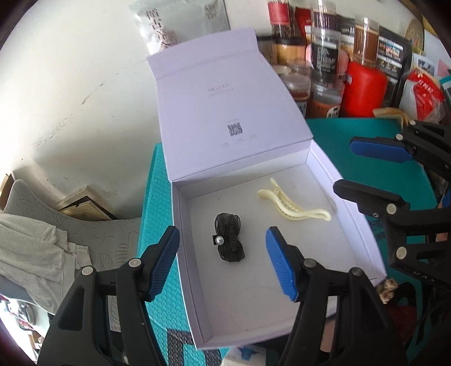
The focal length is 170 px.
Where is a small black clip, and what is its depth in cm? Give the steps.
Pixel: (227, 224)
Edge pixels: (212, 239), (237, 236)
Size in the image = √((237 − 212)² + (239 − 236)²) = 25 px
Real size ≈ 3.2 cm
Distance from the camera = focal length × real size ÷ size in the image = 170 × 3.2 ÷ 25 = 21.8 cm
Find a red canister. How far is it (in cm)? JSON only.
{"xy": [359, 100], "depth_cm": 26.4}
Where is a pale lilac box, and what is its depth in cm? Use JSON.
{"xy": [234, 129], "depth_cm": 24.9}
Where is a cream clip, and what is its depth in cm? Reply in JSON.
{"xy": [285, 206], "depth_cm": 22.7}
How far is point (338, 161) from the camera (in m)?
0.26
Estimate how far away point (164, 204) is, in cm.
29.2
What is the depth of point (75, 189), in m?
0.53
